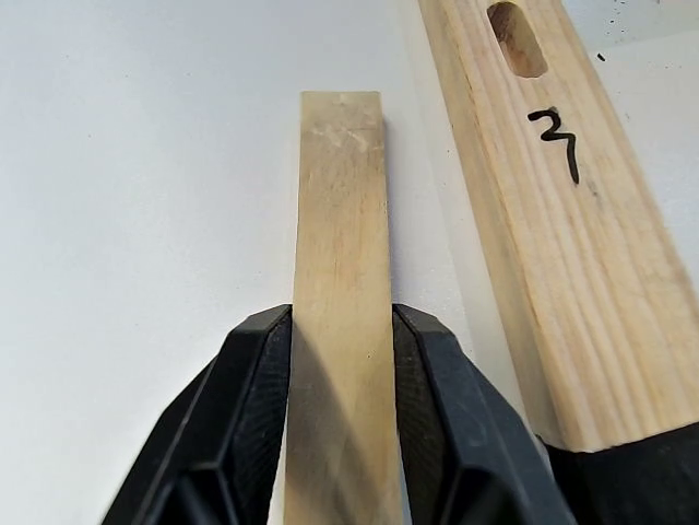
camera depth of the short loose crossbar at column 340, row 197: 10.3 cm
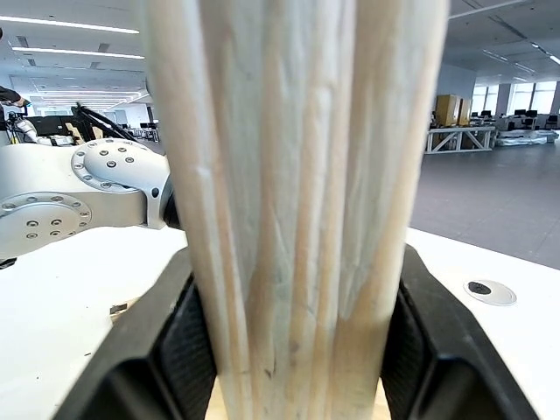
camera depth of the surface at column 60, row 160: 19.2 cm
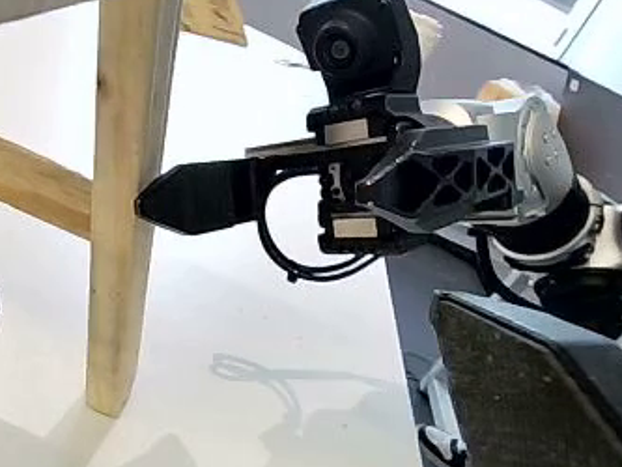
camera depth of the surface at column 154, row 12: 15.9 cm
